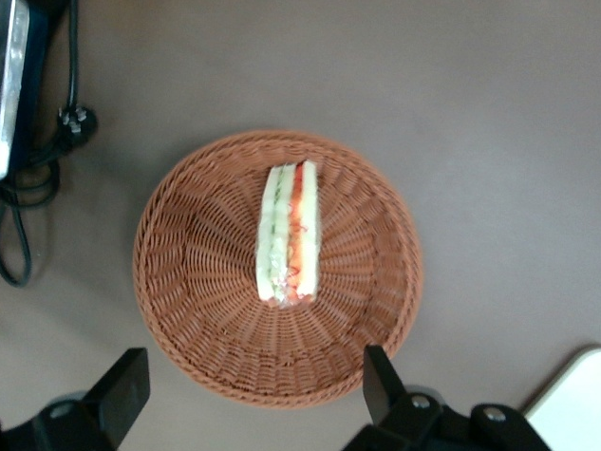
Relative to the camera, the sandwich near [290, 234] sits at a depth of 32.2 centimetres.
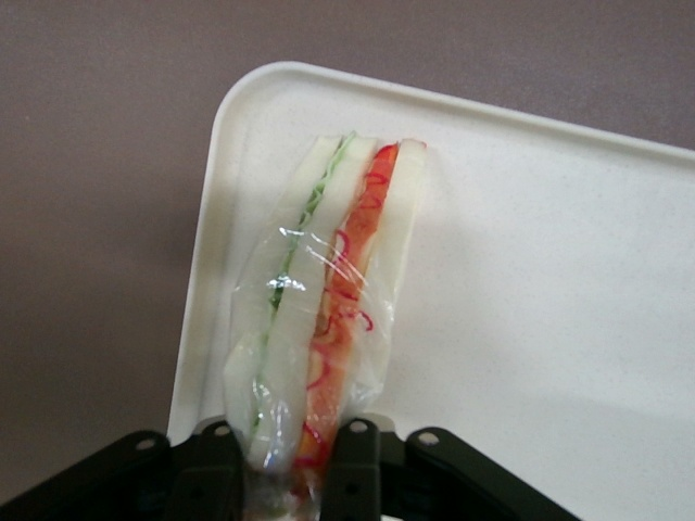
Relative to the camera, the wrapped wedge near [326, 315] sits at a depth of 12.2 centimetres.
